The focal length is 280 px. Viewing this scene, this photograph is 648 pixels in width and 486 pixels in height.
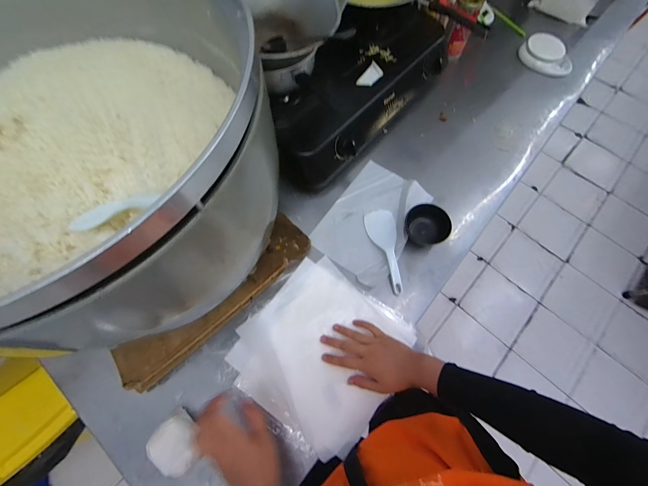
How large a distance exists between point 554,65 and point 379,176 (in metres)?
0.670

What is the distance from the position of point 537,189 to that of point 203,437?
2.058 m

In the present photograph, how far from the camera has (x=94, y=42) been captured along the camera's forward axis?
0.418 m

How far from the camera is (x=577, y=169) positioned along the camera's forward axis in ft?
5.713

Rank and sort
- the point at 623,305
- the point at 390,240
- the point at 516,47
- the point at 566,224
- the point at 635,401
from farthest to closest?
1. the point at 566,224
2. the point at 623,305
3. the point at 635,401
4. the point at 516,47
5. the point at 390,240

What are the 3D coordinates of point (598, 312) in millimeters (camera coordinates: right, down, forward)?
(1346, 340, 1386)

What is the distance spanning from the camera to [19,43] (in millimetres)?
392

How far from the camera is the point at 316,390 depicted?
20.04 inches

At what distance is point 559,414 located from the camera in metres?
0.366

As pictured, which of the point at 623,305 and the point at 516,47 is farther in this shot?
the point at 623,305

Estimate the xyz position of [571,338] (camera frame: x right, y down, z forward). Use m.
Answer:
(1.180, 0.459, 1.350)

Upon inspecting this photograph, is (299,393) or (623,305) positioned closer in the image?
(299,393)

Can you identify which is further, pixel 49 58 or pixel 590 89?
pixel 590 89

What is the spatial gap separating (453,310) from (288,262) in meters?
1.163

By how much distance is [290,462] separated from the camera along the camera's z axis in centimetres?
47.4

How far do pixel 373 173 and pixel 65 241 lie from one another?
1.901 ft

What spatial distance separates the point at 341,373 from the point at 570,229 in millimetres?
1765

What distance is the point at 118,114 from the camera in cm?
36.4

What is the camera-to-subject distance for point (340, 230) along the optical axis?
633mm

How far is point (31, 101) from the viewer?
372 millimetres

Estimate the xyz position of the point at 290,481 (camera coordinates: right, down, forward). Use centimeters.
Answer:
(-5.4, 39.1, 46.4)

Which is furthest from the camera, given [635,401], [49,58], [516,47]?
[635,401]

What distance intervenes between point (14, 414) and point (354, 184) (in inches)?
39.72
